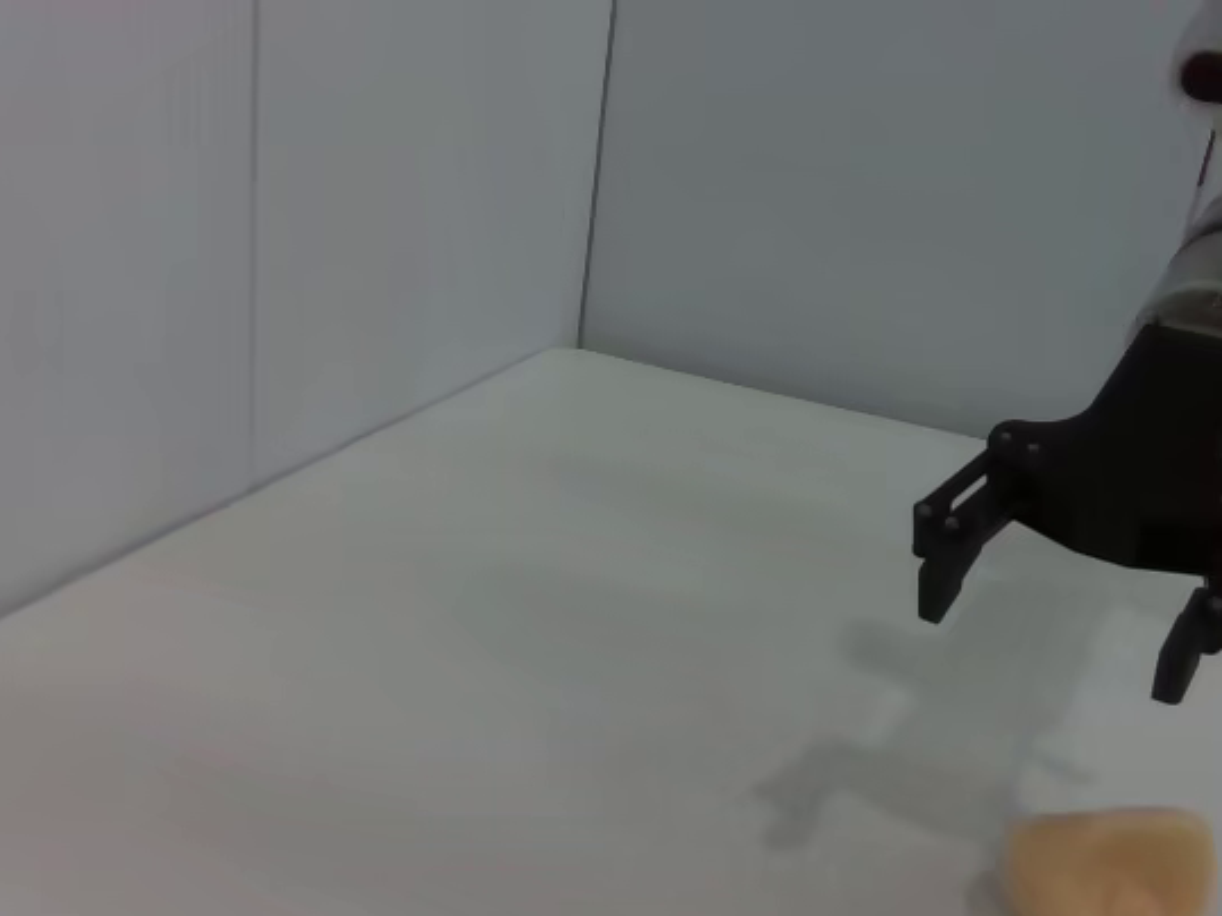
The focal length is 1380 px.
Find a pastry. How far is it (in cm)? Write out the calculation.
Position in the image: (1112, 887)
Edge pixels: (1003, 891), (1214, 891)
Size in the image = 1214 - 1003 = 211 px
Actual size ≈ 6.5 cm
Depth = focal length * actual size / size in the image = 1380 * 6.5 / 211 = 42.5 cm
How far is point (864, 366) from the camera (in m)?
0.93
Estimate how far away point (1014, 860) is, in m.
0.44
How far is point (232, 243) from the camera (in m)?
0.59
